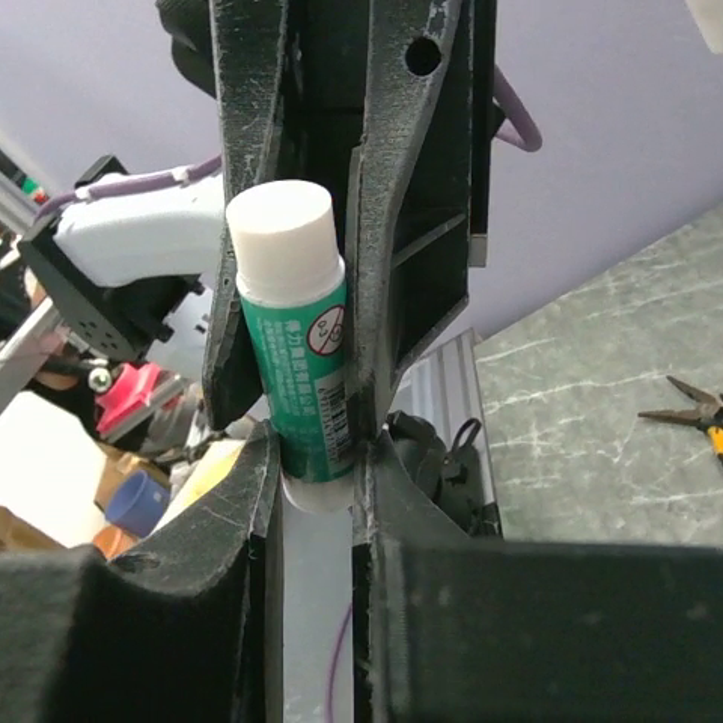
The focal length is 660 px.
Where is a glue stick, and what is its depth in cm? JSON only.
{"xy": [291, 270], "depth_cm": 10.7}
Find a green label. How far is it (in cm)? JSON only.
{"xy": [300, 332], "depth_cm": 11.3}
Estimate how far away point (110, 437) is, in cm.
152.7
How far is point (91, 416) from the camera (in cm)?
159.0
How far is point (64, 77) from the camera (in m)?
0.711
